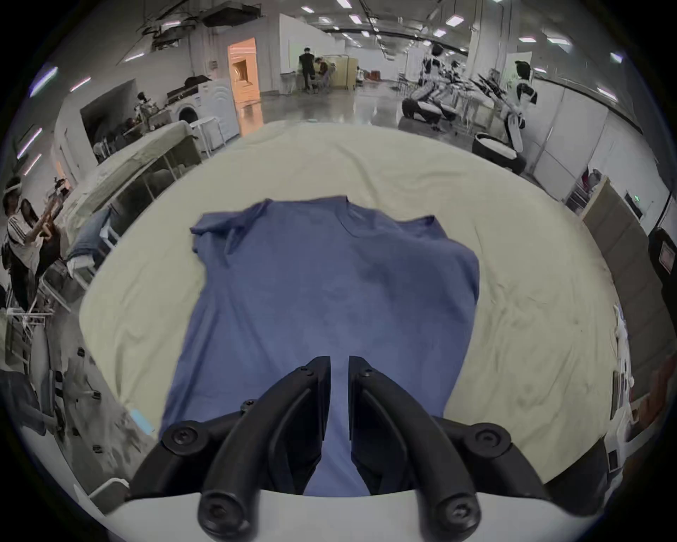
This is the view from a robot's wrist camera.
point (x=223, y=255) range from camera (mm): 284
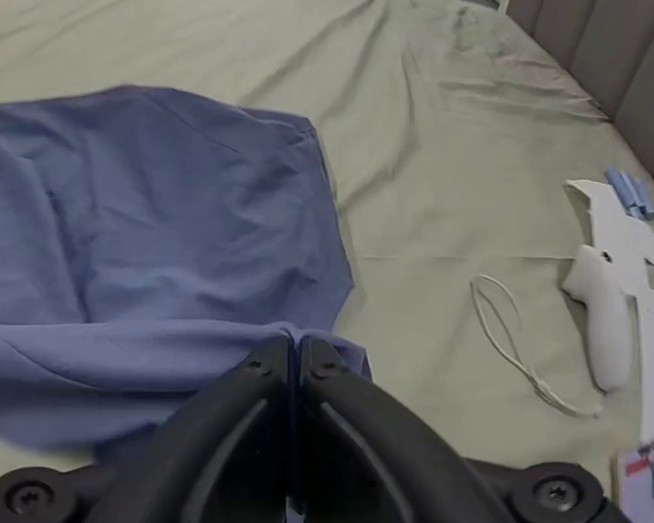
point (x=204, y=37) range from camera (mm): 456
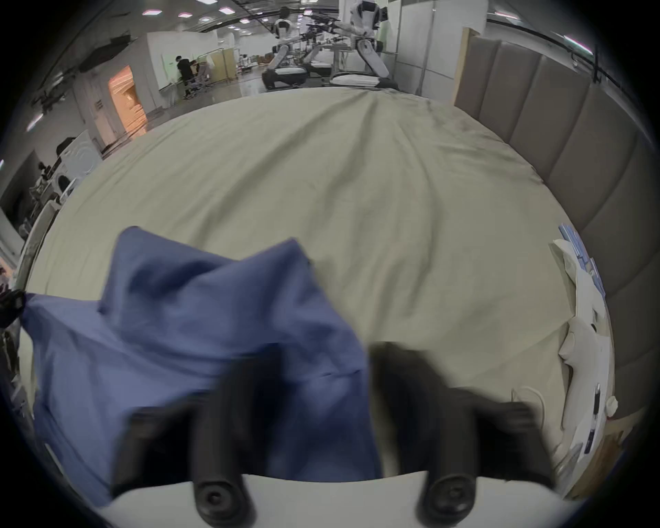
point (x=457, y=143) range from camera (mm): 258
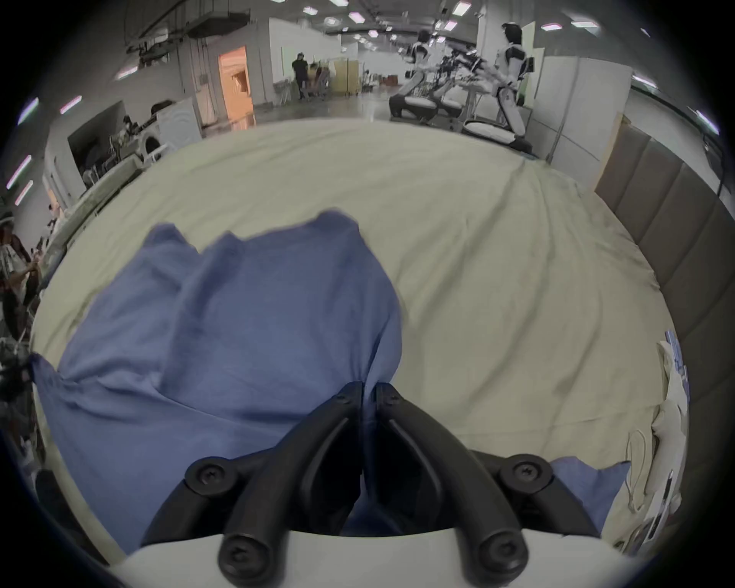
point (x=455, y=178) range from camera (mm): 298
